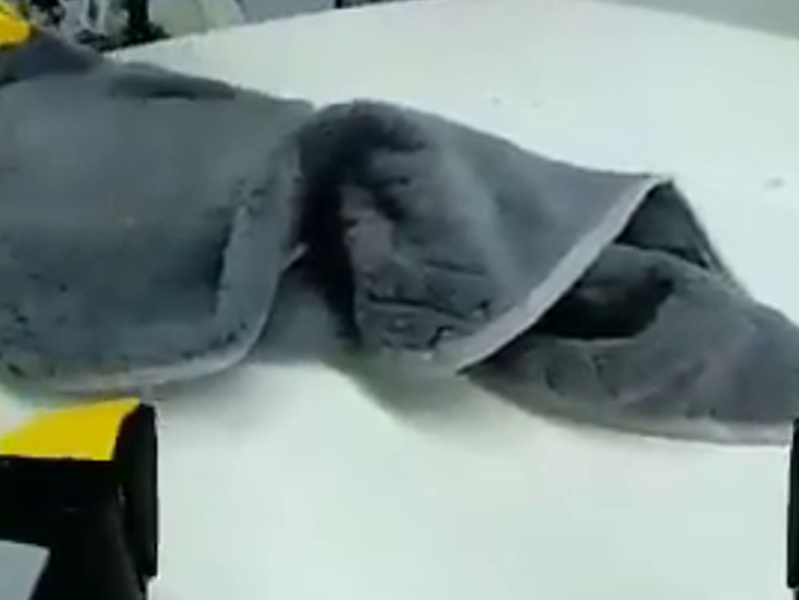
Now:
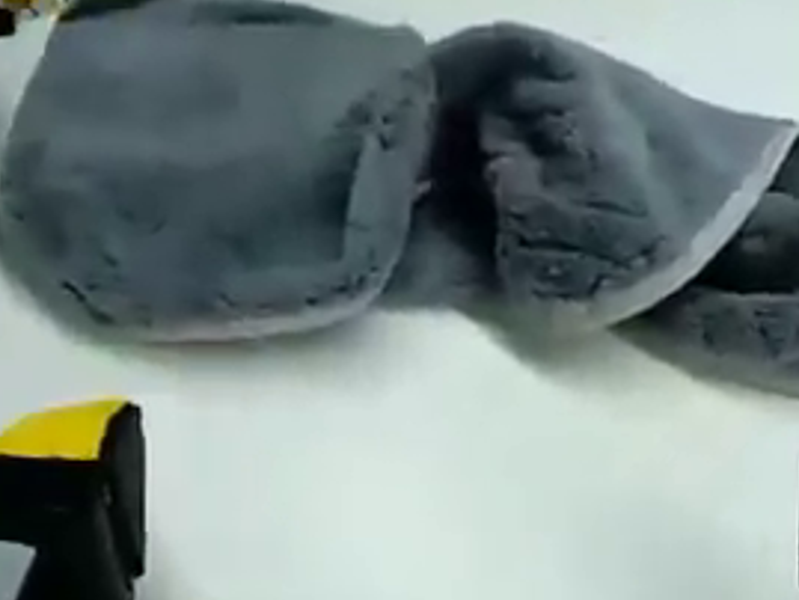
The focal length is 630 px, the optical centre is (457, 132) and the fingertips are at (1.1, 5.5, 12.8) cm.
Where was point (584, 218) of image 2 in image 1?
[425, 276]
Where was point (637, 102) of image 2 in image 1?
[488, 167]
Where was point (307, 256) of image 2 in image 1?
[189, 314]
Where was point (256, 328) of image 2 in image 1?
[144, 379]
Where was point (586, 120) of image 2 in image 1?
[432, 188]
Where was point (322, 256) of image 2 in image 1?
[201, 314]
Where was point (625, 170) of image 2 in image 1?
[466, 232]
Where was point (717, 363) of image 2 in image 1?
[560, 404]
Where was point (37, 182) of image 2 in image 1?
out of view
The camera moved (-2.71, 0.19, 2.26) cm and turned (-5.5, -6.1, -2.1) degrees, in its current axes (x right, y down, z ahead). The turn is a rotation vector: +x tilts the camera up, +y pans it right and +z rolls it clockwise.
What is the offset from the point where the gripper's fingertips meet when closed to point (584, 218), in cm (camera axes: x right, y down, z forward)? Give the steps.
Match in image 1: (425, 276)
Lens distortion: small
With the camera's turn undone = (425, 276) rotated by (5.5, 6.1, 2.1) degrees = (488, 213)
Shift in x = 488 - 584 = -96 px
Pixels from centre = 488 - 457 = 31 px
Depth = (focal length × move right - pixels from centre × move ahead) / shift = (630 × (-2.71) - 31 × 2.26) / (-96) = (-1707.3 - 70.06) / (-96) = -1777.36 / (-96) = 18.5 cm
Right of the camera = (x - centre x) × depth / focal length = (584 - 457) × 18.5 / 630 = 3.7 cm
Down from the camera = (y - centre y) × depth / focal length = (218 - 132) × 18.5 / 630 = 2.5 cm
From the fingertips = (right, down, depth) - fingertips = (3.7, 2.5, 18.5) - (1.1, 5.5, 12.8) = (2.6, -3.0, 5.7) cm
Between the fingers? no
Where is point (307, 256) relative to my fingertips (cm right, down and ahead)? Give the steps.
Match in image 1: (189, 314)
Lens distortion: too large to triangulate
Depth by eye ≈ 19.7 cm
Right of the camera ≈ -4.8 cm
Down from the camera ≈ 4.0 cm
From the fingertips = (right, down, depth) - fingertips = (-4.8, 4.0, 19.7) - (1.1, 5.5, 12.8) = (-5.9, -1.5, 6.9) cm
Between the fingers? no
